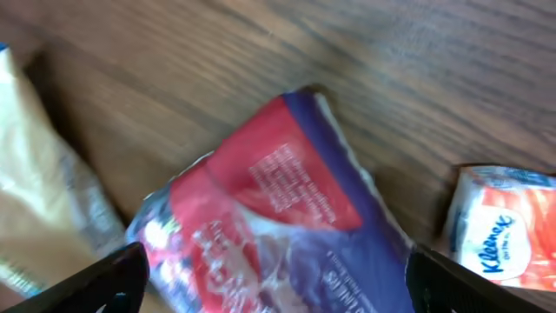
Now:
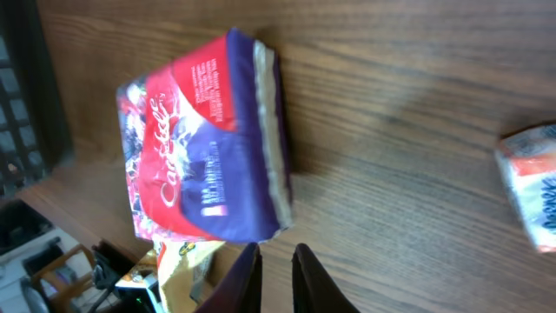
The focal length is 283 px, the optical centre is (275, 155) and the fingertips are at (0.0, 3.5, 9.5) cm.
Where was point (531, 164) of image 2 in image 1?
[498, 197]
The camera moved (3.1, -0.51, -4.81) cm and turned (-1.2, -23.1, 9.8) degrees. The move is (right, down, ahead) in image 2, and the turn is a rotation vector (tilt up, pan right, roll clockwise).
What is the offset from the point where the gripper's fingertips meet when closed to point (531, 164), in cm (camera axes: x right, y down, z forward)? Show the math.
Match in image 1: (498, 197)
Lens distortion: small
Without the rotation = (498, 197) rotated by (1.2, 23.1, -9.8) degrees = (799, 139)
Disparity in x = 799 - 531 = 268 px
Pixels from centre = 799 - 275 = 524 px
Depth = (focal length * move right - pixels from centre * move ahead) / disparity = (283 * 3.1 - 524 * (-4.81)) / 268 = (877.3 - (-2520.44)) / 268 = 3397.74 / 268 = 12.7 cm
Right of the camera = (x - centre x) * depth / focal length = (531 - 275) * 12.7 / 283 = 11.5 cm
Down from the camera = (y - centre y) * depth / focal length = (164 - 155) * 12.7 / 283 = 0.4 cm
Offset = (right, down, depth) - fingertips = (11.5, 0.4, 12.7) - (0.0, 3.5, 9.5) = (11.5, -3.1, 3.2) cm
Between the fingers? no
